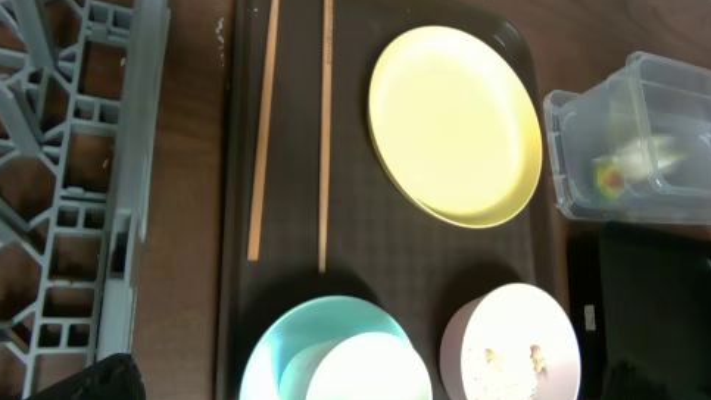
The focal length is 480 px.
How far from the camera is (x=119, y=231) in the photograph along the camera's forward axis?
8.59 inches

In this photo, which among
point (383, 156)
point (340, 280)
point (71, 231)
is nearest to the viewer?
point (71, 231)

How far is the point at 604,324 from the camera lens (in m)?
0.414

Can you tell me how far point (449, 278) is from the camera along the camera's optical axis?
1.302ft

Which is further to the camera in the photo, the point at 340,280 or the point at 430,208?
the point at 430,208

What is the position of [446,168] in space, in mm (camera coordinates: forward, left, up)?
(421, -81, 28)

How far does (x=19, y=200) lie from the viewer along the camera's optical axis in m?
0.278

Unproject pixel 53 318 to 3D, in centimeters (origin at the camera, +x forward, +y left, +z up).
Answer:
(26.4, 16.6, -6.5)

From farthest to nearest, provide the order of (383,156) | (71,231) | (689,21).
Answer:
(689,21), (383,156), (71,231)

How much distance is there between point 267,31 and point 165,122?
0.109 meters

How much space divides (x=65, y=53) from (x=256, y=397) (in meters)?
0.245

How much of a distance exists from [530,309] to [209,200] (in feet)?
0.886

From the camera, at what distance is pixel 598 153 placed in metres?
0.457

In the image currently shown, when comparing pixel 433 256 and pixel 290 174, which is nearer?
pixel 290 174

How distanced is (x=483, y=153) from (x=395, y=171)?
3.91 inches

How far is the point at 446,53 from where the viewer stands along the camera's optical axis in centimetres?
44.5

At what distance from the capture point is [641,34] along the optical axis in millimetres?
614

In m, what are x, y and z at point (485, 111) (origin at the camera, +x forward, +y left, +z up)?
(0.455, -0.124, 0.085)

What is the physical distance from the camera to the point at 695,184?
58.1cm

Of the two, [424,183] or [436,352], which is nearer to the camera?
[436,352]

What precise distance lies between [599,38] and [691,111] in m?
0.134

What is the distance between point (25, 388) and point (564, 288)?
424mm

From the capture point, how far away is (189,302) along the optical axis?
309 millimetres
